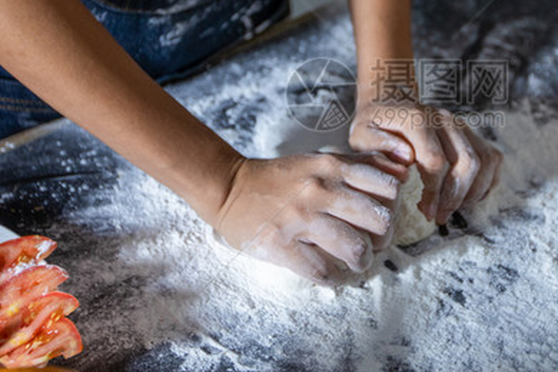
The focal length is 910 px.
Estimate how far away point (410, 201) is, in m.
0.854
